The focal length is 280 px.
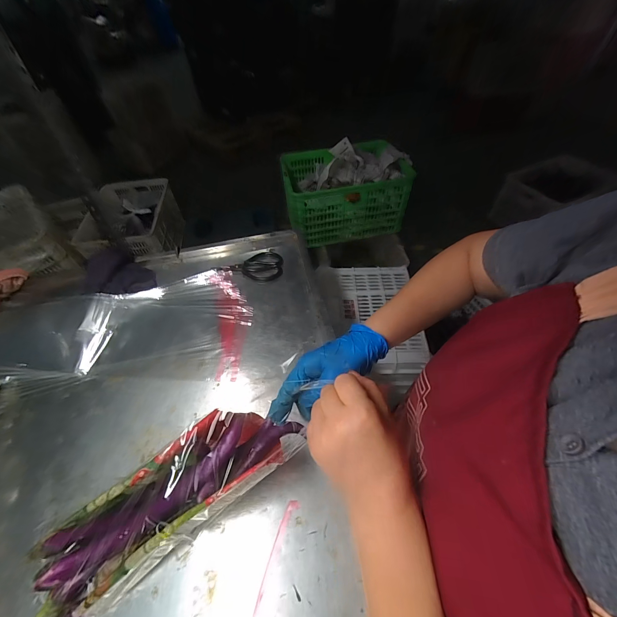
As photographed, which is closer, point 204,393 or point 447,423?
point 447,423

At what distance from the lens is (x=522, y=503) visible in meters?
0.158

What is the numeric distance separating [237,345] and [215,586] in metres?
0.370

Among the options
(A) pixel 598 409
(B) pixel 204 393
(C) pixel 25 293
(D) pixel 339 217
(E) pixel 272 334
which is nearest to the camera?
(A) pixel 598 409

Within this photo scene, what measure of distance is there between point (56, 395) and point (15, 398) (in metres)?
0.079

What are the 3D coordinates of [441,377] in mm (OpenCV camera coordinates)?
(126, 66, 265)

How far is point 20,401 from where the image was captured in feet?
1.788

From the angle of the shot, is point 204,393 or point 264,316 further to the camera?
point 264,316

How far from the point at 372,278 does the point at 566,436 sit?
2.798 ft

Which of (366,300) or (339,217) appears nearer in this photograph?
(366,300)

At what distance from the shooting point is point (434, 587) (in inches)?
7.64

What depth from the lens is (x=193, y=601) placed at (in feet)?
1.211

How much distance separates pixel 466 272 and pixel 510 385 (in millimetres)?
192

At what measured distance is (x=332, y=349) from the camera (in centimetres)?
32.5

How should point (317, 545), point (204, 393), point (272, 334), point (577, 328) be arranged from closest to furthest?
point (577, 328), point (317, 545), point (204, 393), point (272, 334)

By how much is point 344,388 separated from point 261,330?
39.7 centimetres

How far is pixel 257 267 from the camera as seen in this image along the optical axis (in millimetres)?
723

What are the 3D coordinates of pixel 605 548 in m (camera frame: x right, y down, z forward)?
(0.141, 0.114, 0.132)

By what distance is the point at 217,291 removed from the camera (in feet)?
2.234

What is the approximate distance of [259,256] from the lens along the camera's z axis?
73.8 cm

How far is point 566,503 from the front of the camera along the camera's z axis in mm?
148

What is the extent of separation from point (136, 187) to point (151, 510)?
1.954 meters

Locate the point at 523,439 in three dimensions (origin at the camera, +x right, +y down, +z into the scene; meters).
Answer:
(0.130, 0.079, 0.169)
